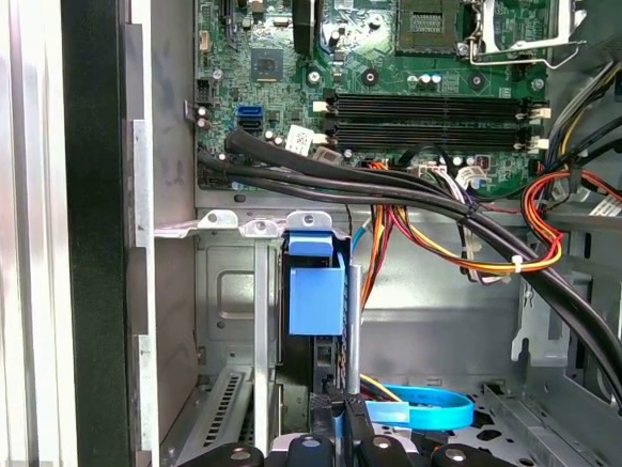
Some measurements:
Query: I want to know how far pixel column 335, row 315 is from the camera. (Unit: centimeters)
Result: 16.2 centimeters.
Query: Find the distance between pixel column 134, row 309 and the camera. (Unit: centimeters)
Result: 15.0 centimeters.
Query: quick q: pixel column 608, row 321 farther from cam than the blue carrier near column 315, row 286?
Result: Yes.
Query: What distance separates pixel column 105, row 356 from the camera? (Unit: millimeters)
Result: 145 millimeters.
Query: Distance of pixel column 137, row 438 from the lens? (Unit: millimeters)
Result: 154 millimeters.
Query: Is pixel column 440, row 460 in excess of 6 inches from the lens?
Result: No.
